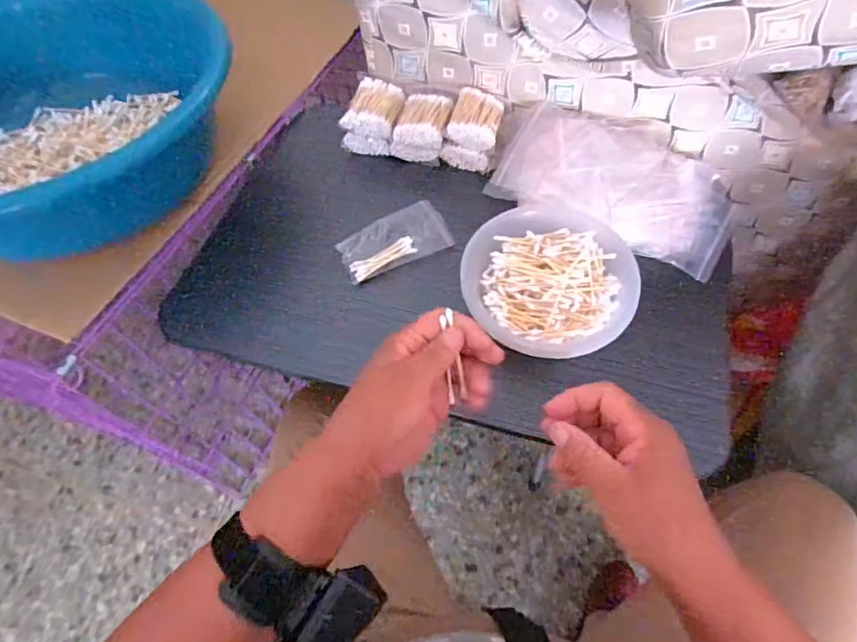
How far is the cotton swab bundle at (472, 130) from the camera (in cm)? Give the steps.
Edges: (479, 89), (460, 169)
True size ≈ 10.3 cm
Apparent size = √((479 − 460)² + (169 − 89)²) = 82 px
Focal length ≈ 520 px
Depth = focal length × true size ÷ apparent size = 520 × 10.3 ÷ 82 = 65.3 cm
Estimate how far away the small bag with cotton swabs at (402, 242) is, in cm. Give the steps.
Edges: (342, 263), (443, 219)
True size ≈ 12.6 cm
Apparent size = √((443 − 342)² + (263 − 219)²) = 110 px
Depth = focal length × true size ÷ apparent size = 520 × 12.6 ÷ 110 = 59.6 cm
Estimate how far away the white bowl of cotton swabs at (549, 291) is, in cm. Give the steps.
Edges: (459, 278), (640, 278)
True size ≈ 18.3 cm
Apparent size = 640 − 459 = 181 px
Depth = focal length × true size ÷ apparent size = 520 × 18.3 ÷ 181 = 52.6 cm
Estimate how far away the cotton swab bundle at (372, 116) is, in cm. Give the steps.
Edges: (381, 79), (358, 154)
True size ≈ 10.0 cm
Apparent size = √((381 − 358)² + (154 − 79)²) = 78 px
Depth = focal length × true size ÷ apparent size = 520 × 10.0 ÷ 78 = 66.7 cm
